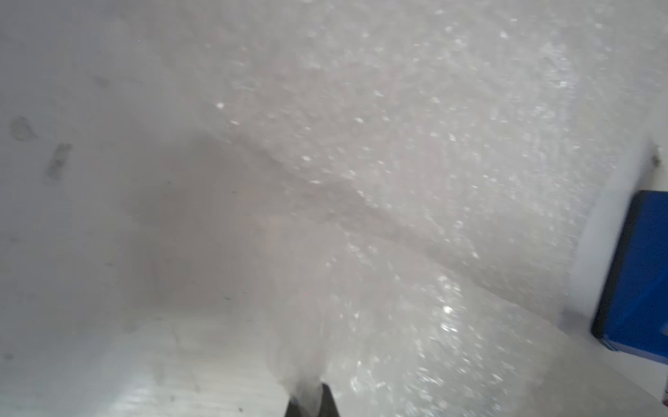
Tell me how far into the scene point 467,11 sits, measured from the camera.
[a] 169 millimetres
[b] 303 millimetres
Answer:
a
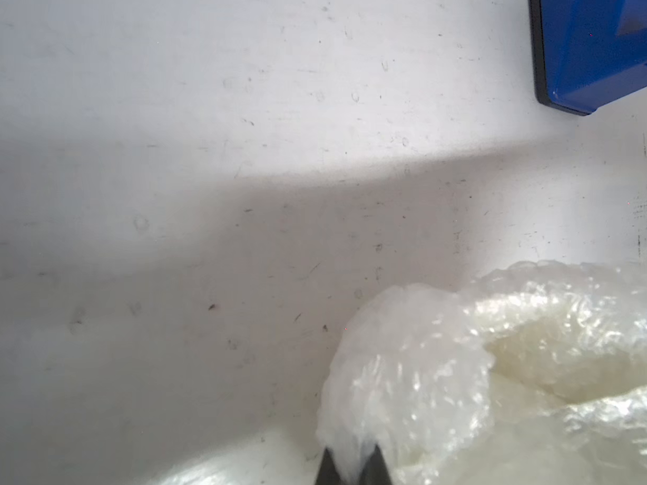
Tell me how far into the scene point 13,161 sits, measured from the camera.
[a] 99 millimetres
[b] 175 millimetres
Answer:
a
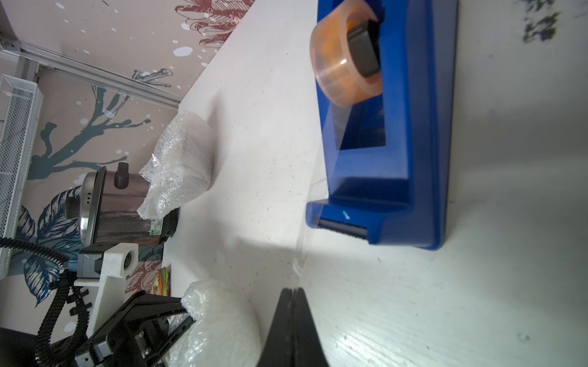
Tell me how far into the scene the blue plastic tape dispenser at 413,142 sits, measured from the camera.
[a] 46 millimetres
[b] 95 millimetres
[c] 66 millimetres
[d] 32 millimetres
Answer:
b
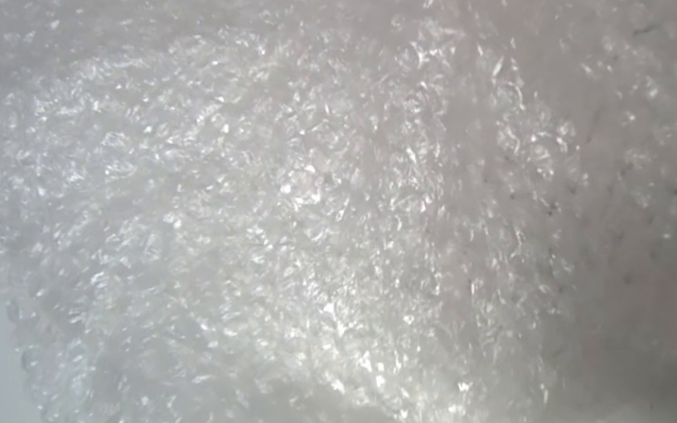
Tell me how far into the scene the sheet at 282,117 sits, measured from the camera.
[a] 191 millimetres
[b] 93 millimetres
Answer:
a
